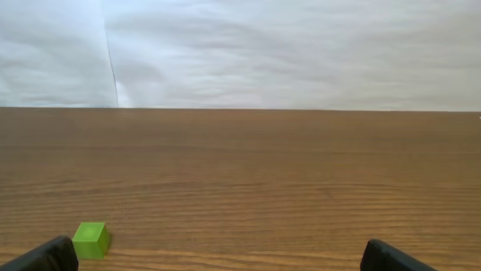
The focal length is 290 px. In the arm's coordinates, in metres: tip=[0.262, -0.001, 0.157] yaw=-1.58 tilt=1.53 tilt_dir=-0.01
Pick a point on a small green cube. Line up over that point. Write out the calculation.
Small green cube: at (90, 239)
Going straight down, the gripper lands: below the picture
Gap right in the picture ≈ -0.129 m
Gap up in the picture ≈ 0.138 m
Picture right, in the arm's axes = (cos(yaw), sin(yaw)) = (cos(-1.58), sin(-1.58)) = (-0.009, -1.000)
Picture up, in the arm's axes = (-sin(yaw), cos(yaw)) = (1.000, -0.009)
Move = gap right * picture right + gap up * picture up = -0.129 * (-0.009, -1.000) + 0.138 * (1.000, -0.009) = (0.139, 0.128) m
New position = tip + move = (0.262, -0.001) + (0.139, 0.128) = (0.401, 0.127) m
Distance to move = sqrt(0.139^2 + 0.128^2) = 0.189 m
Lined up to begin with (within 0.02 m)? 0.189 >= 0.02, so no
